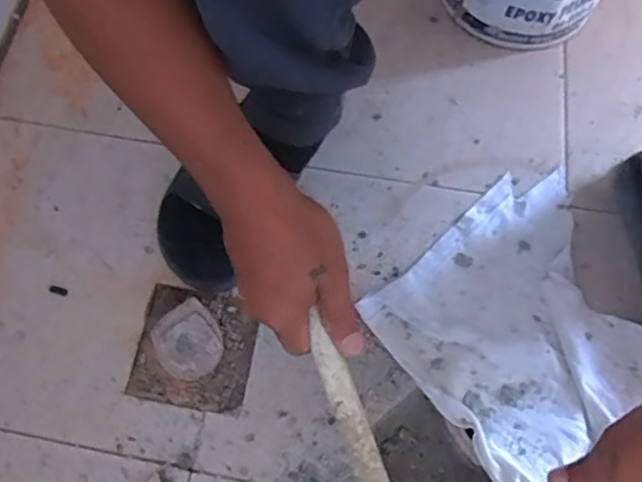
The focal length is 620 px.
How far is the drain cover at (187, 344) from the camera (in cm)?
52.4
